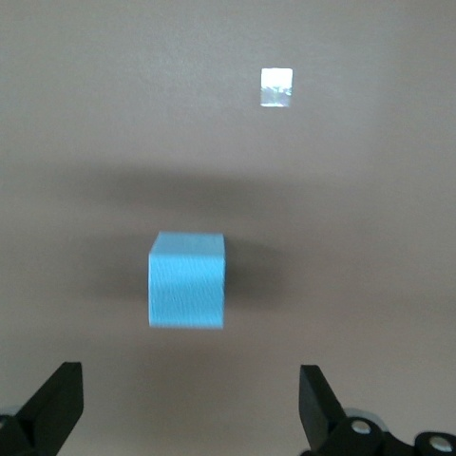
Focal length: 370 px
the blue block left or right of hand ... Left.
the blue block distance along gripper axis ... 109 millimetres.
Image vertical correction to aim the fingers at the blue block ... Up.
